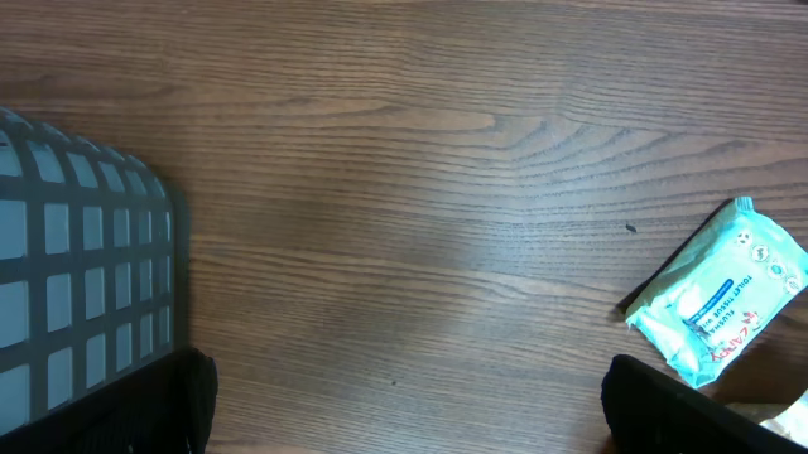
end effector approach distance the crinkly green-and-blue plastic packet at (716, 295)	163 millimeters
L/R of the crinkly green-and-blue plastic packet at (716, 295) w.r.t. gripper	Right
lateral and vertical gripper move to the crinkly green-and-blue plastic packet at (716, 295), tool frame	217 millimeters to the right / 95 millimeters down
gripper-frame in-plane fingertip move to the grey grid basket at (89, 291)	160 millimeters to the left / 48 millimeters down
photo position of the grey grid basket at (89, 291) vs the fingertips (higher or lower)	Higher
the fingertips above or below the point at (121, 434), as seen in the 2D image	Above
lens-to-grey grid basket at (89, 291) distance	207 millimeters
